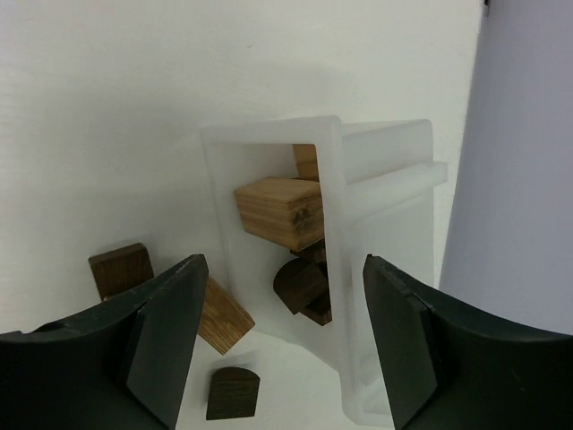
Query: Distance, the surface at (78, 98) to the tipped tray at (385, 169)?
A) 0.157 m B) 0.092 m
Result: A
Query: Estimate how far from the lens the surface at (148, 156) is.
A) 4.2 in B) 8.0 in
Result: B
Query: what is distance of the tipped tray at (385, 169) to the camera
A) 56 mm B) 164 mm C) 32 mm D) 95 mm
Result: B
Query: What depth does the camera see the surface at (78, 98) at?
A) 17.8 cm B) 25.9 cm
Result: A
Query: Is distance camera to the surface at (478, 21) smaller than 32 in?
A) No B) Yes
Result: B
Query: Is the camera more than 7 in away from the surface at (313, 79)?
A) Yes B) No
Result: A
